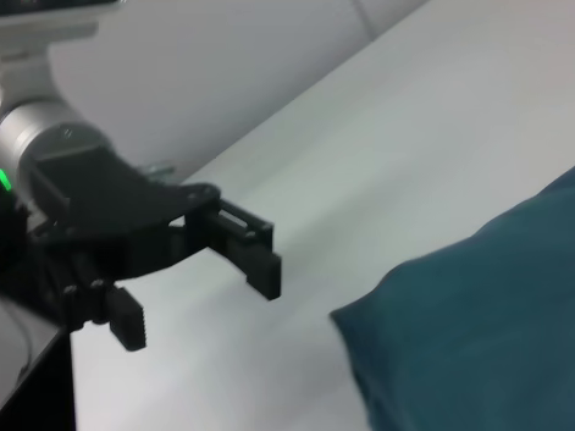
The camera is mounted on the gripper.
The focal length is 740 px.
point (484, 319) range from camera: 373 mm
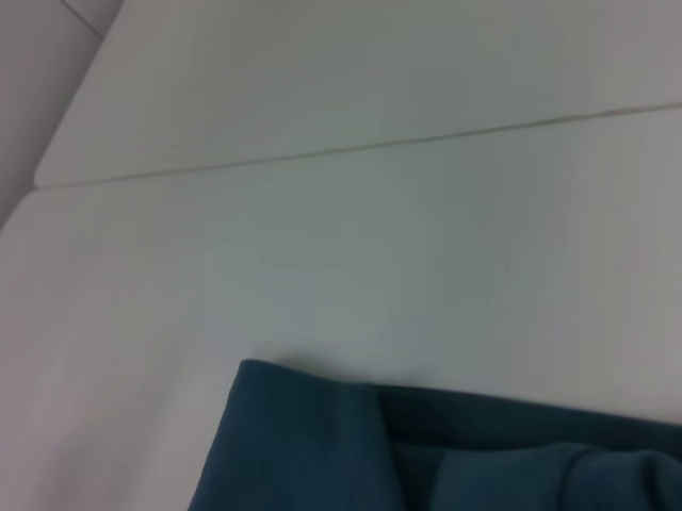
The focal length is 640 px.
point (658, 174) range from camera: 293 mm
